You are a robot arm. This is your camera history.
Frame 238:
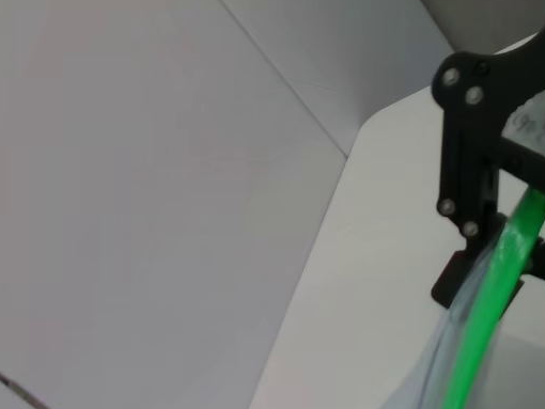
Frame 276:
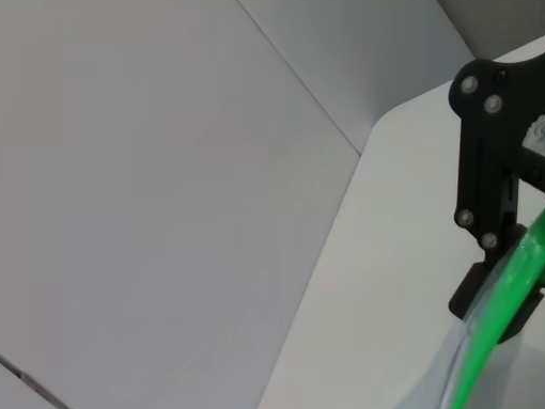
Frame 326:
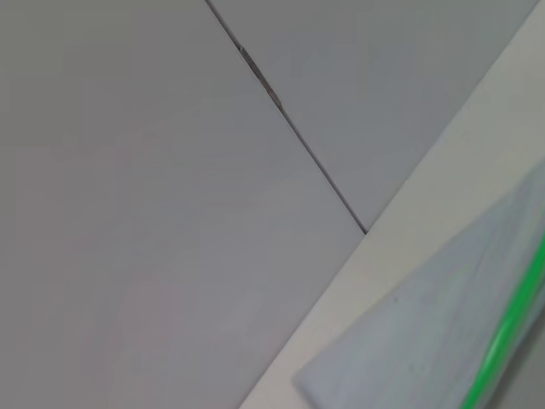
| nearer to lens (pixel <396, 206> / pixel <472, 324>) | Pixel <472, 324> |
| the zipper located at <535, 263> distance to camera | 41.8 centimetres |
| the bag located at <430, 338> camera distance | 41.0 centimetres |
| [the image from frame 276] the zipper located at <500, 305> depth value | 17.3 centimetres |
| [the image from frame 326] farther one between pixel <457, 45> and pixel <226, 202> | Pixel <457, 45> |
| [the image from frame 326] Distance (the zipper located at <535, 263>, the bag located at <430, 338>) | 8.3 centimetres |
